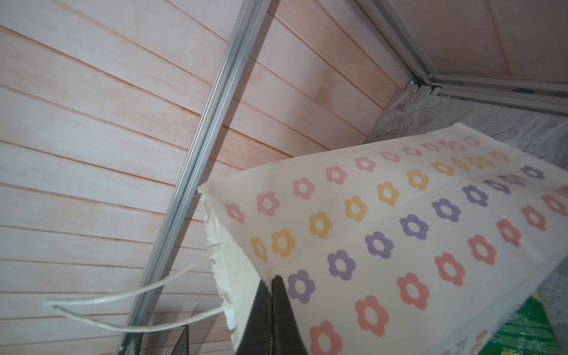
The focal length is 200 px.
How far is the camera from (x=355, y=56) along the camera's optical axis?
1.247 feet

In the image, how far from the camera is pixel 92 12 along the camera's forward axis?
0.247 metres

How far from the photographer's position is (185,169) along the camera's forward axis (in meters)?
0.366

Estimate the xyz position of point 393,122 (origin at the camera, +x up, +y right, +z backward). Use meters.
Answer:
(0.113, 0.279, -0.454)

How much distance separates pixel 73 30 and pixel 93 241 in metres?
0.340

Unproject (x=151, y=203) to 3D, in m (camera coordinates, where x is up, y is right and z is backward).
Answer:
(-0.052, -0.240, -0.395)

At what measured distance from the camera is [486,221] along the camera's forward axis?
121mm

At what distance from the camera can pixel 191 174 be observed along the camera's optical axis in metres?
0.368

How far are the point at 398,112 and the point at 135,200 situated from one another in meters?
0.584

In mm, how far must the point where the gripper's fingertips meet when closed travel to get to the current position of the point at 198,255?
460

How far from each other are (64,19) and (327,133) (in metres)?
0.436

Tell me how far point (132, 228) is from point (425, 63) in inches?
26.45

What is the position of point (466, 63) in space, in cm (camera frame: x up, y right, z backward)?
(18.9, 35.3, -36.1)

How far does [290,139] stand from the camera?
1.379 ft

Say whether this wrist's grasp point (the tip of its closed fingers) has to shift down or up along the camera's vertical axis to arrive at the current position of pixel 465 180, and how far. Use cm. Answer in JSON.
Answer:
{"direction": "up", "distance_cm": 4.7}

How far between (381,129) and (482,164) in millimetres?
335

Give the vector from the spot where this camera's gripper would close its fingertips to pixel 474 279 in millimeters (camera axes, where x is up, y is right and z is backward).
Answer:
(2, 100, -3)

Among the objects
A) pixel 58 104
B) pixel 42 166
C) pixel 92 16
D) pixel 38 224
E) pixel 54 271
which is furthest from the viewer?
pixel 54 271

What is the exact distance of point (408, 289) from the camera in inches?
3.57

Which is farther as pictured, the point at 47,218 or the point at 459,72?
the point at 459,72

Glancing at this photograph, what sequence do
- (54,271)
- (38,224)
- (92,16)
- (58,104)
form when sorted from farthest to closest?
(54,271), (38,224), (58,104), (92,16)

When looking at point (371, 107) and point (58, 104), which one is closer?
point (58, 104)

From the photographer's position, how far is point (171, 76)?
1.003ft

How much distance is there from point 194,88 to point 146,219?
266mm

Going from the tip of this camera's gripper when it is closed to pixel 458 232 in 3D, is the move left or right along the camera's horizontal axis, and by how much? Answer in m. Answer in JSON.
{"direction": "right", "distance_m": 0.107}

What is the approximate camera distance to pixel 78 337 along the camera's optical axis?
1.533 ft
